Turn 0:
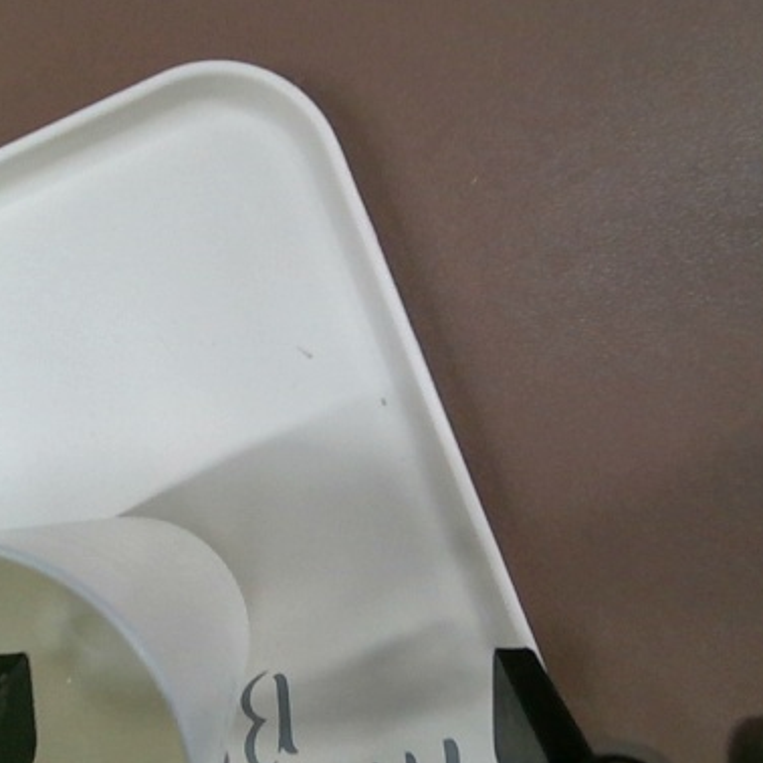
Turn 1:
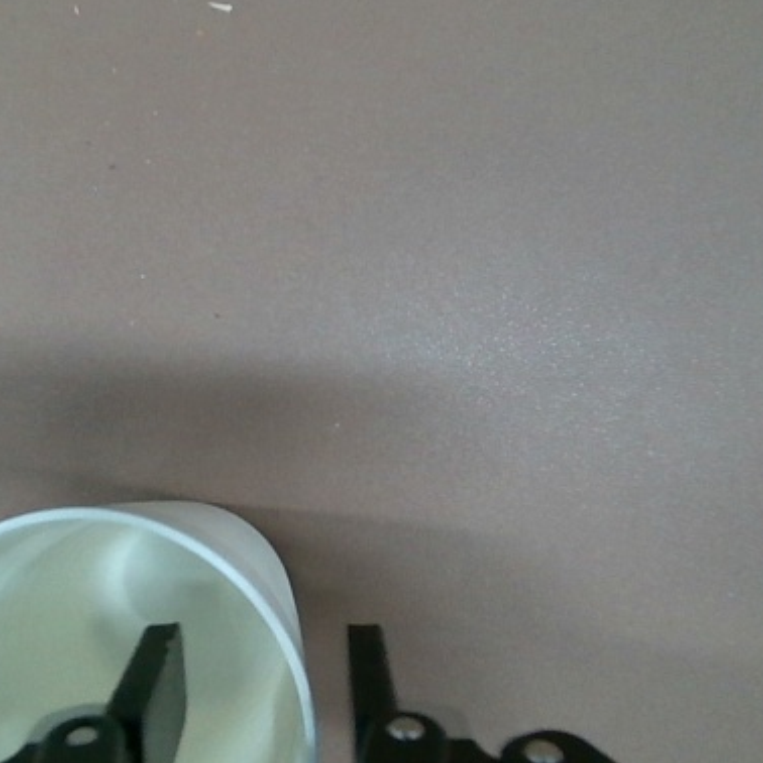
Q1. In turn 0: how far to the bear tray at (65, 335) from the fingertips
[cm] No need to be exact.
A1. 10 cm

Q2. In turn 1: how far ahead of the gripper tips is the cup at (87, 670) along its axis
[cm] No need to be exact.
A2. 2 cm

